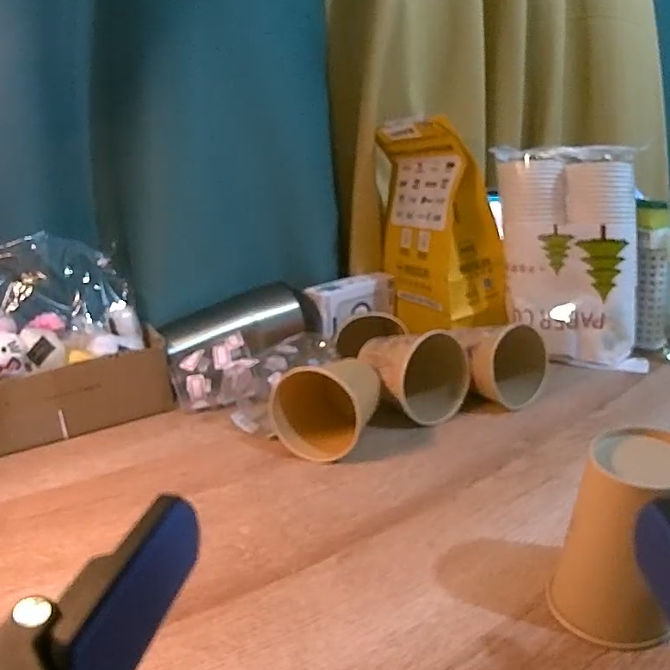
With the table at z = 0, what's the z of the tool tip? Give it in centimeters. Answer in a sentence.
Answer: The drop is 11.2 cm.
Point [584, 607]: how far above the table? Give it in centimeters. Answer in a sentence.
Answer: Its height is 1.6 cm.
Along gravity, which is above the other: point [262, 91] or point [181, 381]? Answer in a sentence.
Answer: It's point [262, 91].
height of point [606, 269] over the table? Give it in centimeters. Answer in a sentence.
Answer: It's 10.6 cm up.
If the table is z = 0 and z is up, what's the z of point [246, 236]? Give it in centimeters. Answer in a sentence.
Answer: Its height is 14.2 cm.
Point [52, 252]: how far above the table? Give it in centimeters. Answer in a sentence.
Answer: It's 15.9 cm up.
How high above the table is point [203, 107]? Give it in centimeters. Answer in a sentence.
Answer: Its height is 28.4 cm.
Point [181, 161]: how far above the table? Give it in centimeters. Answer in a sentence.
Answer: Its height is 22.9 cm.
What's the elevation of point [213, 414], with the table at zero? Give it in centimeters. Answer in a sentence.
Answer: Its height is 0.0 cm.
